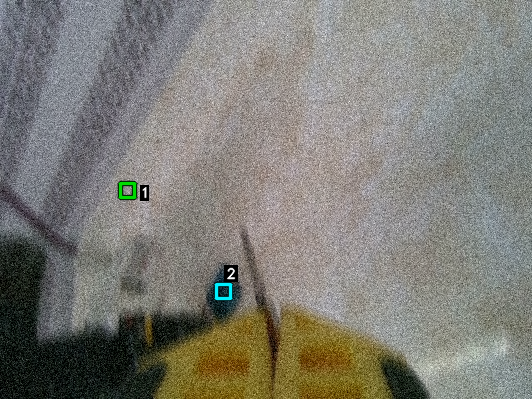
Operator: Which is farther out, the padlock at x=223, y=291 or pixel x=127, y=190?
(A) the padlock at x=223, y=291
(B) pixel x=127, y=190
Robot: B
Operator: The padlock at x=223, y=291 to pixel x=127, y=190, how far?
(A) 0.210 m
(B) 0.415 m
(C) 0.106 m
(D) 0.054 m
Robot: B
